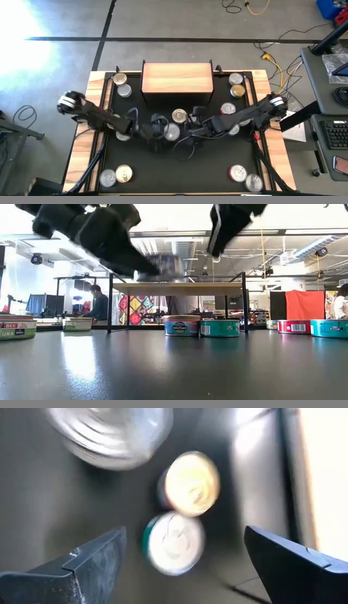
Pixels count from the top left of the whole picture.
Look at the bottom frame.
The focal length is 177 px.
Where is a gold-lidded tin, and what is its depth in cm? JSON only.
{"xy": [191, 484], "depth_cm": 25.9}
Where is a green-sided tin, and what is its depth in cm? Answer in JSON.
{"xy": [173, 543], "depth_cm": 25.3}
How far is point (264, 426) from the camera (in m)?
0.413
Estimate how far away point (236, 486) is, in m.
0.357
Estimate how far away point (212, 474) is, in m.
0.272
